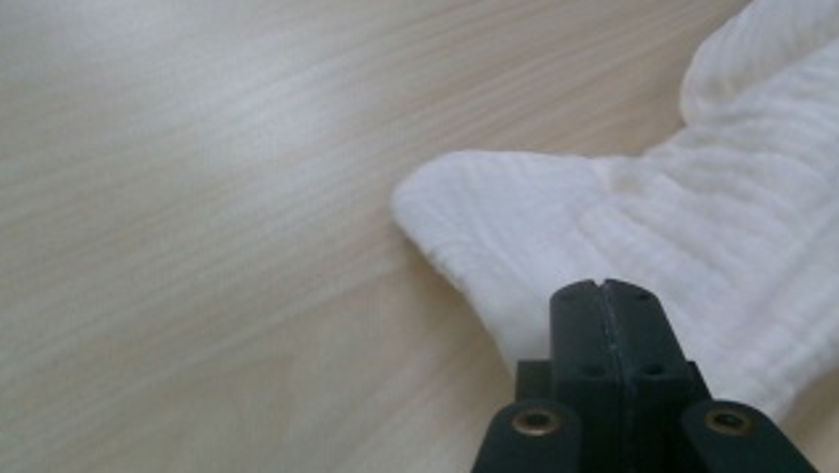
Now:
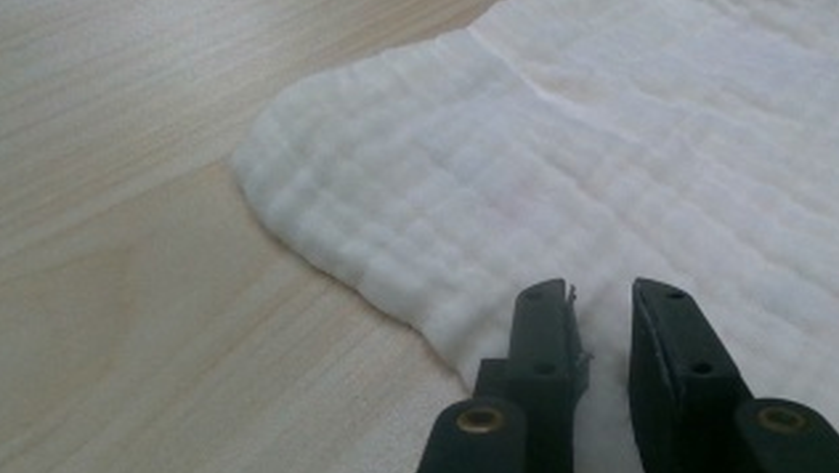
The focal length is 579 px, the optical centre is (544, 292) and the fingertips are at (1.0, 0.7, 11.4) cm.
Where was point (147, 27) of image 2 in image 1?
[303, 183]
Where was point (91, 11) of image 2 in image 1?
[260, 170]
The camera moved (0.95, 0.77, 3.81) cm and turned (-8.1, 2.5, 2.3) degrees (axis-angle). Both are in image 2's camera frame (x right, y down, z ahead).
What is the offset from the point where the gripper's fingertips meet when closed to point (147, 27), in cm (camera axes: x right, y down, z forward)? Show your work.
Match in image 1: (303, 183)
Lens distortion: small
With the camera's turn undone = (303, 183) rotated by (8.1, -2.5, -2.3) degrees = (257, 103)
Parallax in x = 257 - 147 = 110 px
Pixels from centre = 257 - 544 = -287 px
Depth = (focal length * move right - pixels from centre * move ahead) / parallax = (579 * 0.95 - (-287) * 3.81) / 110 = (550.05 - (-1093.47)) / 110 = 1643.52 / 110 = 14.9 cm
Right of the camera: about -10.4 cm
Down from the camera: about -6.9 cm
Offset = (right, down, depth) - fingertips = (-10.4, -6.9, 14.9) - (1.0, 0.7, 11.4) = (-11.4, -7.6, 3.5) cm
Would the fingertips close on that exact spot? no
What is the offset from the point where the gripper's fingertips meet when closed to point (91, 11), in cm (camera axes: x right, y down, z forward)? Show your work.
Match in image 1: (260, 170)
Lens distortion: small
With the camera's turn undone = (260, 170) rotated by (8.1, -2.5, -2.3) degrees = (209, 90)
Parallax in x = 209 - 91 = 118 px
Pixels from centre = 209 - 544 = -335 px
Depth = (focal length * move right - pixels from centre * move ahead) / parallax = (579 * 0.95 - (-335) * 3.81) / 118 = (550.05 - (-1276.35)) / 118 = 1826.4 / 118 = 15.5 cm
Right of the camera: about -12.3 cm
Down from the camera: about -7.6 cm
Offset = (right, down, depth) - fingertips = (-12.3, -7.6, 15.5) - (1.0, 0.7, 11.4) = (-13.3, -8.3, 4.1) cm
Would the fingertips close on that exact spot? no
